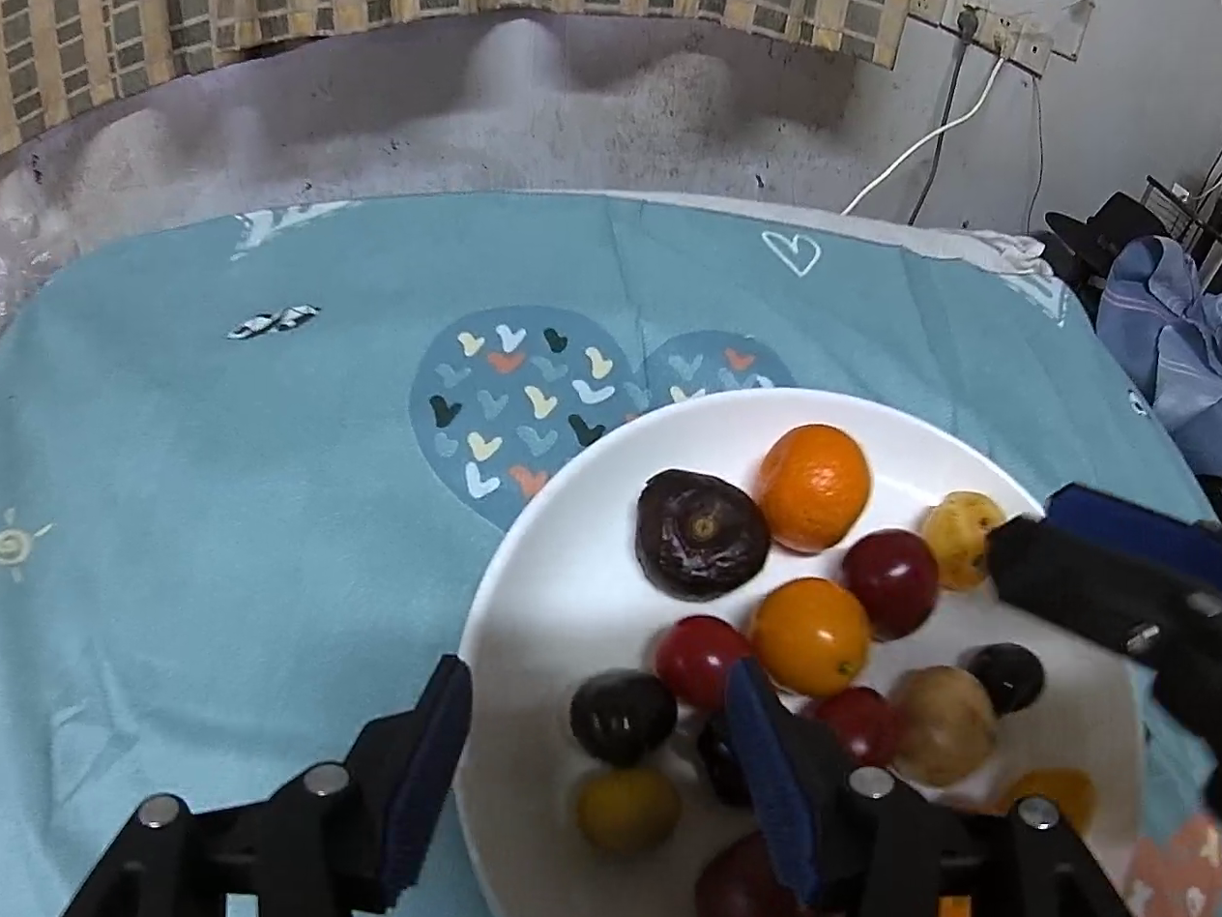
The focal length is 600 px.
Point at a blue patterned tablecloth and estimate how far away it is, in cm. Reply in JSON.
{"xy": [211, 501], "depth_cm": 20.7}
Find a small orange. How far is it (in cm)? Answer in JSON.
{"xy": [812, 634], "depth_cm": 16.2}
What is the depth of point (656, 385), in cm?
25.8
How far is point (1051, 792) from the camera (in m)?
0.132
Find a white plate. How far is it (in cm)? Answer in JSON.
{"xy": [559, 530], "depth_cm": 18.9}
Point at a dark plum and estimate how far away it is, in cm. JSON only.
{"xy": [624, 716], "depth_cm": 15.2}
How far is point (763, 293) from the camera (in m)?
0.309
